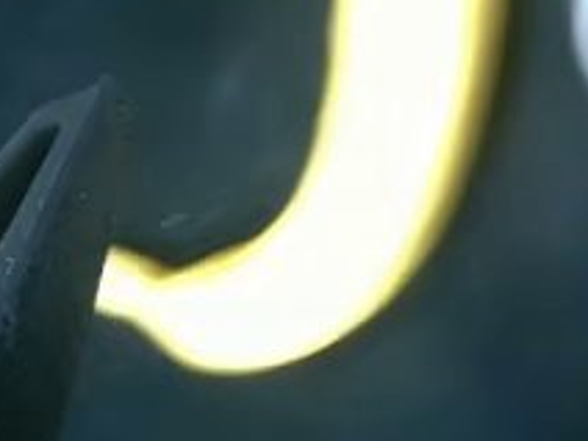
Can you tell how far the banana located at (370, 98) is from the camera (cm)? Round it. 20 cm
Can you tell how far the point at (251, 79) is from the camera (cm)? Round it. 24 cm
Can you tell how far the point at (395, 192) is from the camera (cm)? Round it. 20 cm
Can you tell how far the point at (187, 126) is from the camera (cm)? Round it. 25 cm
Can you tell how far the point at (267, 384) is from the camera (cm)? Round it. 27 cm
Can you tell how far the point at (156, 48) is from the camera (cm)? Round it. 24 cm
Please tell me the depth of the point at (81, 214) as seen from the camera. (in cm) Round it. 11 cm
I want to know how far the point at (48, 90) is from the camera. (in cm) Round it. 25 cm
